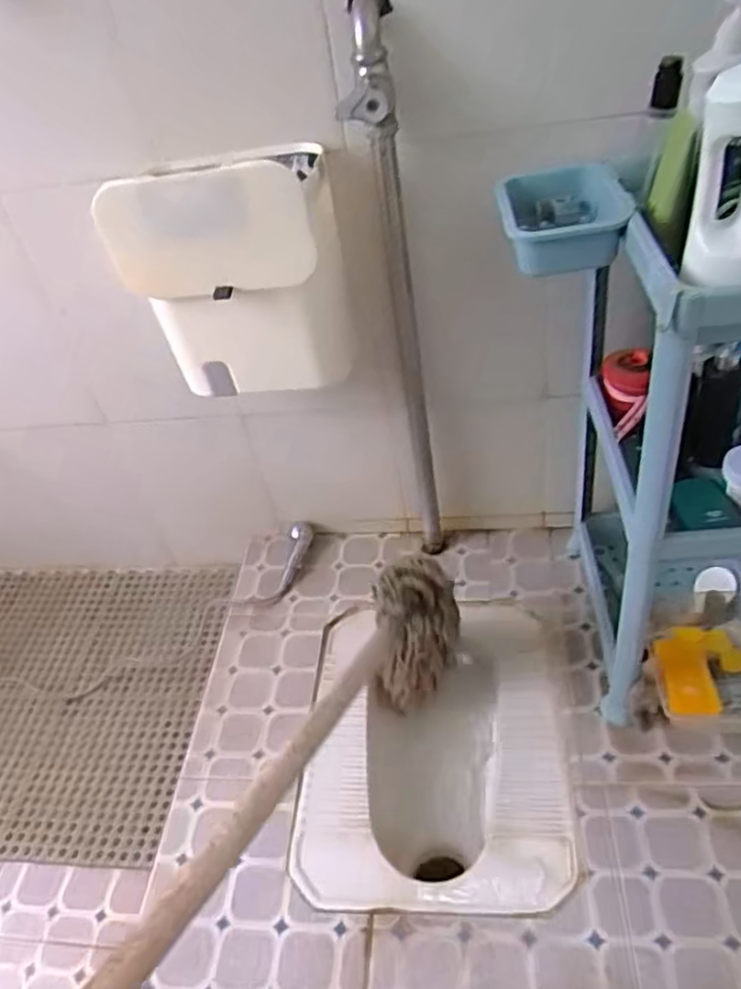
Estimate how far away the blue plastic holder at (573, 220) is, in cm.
81.0
